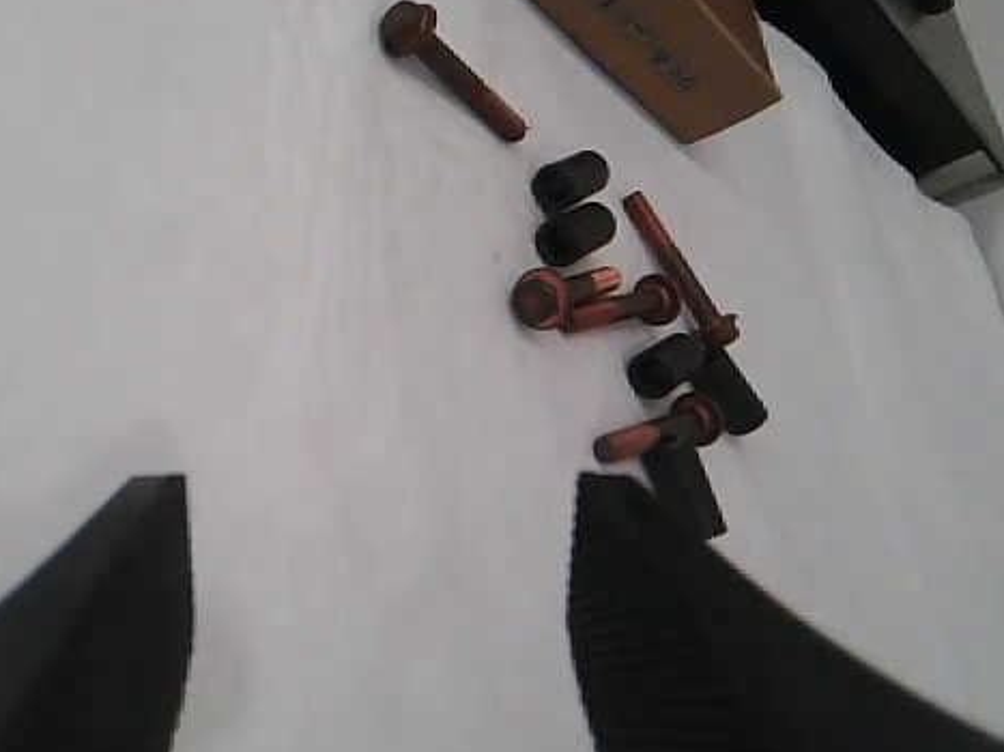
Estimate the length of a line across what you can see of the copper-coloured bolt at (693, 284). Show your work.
Actual span ~ 7.2 cm
Opposite edges: (636, 191), (728, 342)
Span in the image = sqrt((728 - 636)**2 + (342 - 191)**2) = 177 px
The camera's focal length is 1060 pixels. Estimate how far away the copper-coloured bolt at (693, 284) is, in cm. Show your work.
Distance = focal length * actual span / span in the image = 1060 * 7.2 / 177 = 43.1 cm
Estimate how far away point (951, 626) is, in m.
0.528
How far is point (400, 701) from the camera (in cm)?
24.6
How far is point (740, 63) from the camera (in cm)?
47.6
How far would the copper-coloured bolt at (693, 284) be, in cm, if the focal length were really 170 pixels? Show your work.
Distance = focal length * actual span / span in the image = 170 * 7.2 / 177 = 6.9 cm
